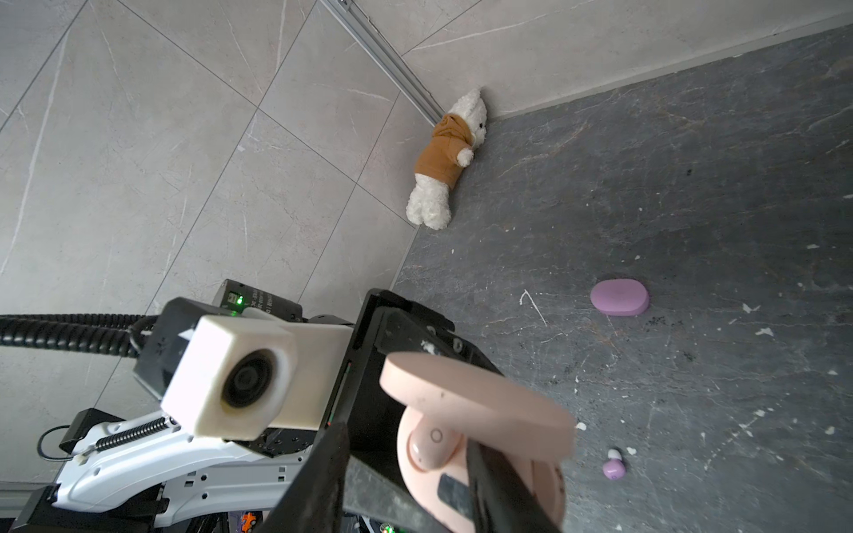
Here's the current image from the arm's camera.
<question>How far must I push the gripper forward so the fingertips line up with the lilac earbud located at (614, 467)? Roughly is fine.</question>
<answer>Roughly 136mm.</answer>
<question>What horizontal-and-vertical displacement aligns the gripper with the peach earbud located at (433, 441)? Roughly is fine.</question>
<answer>You'd go 7mm right and 8mm down.</answer>
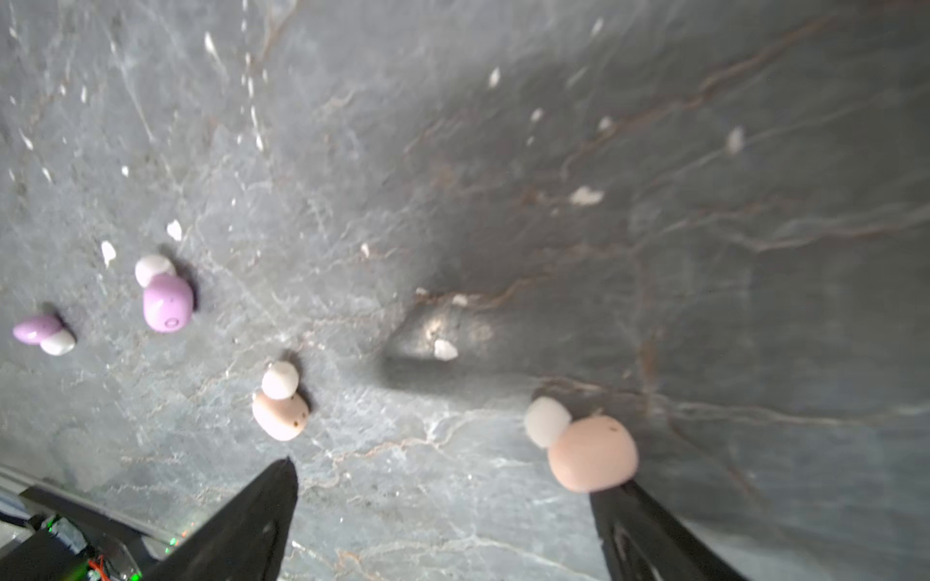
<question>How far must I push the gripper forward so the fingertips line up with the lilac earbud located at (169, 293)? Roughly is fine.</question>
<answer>Roughly 46mm.</answer>
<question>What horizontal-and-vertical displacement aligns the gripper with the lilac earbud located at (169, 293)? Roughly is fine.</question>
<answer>You'd go 106mm left and 32mm up.</answer>
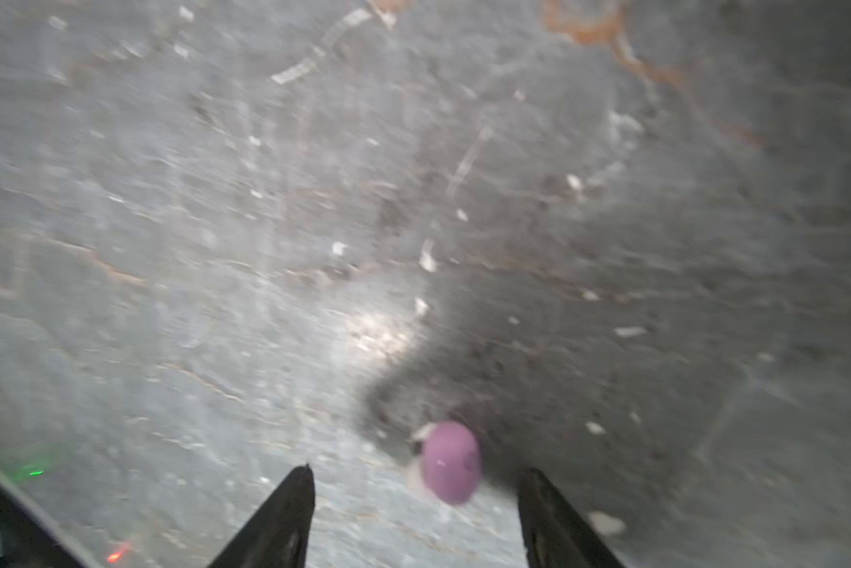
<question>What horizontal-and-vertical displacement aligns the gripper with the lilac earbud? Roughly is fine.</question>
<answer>You'd go 9mm right and 1mm up.</answer>
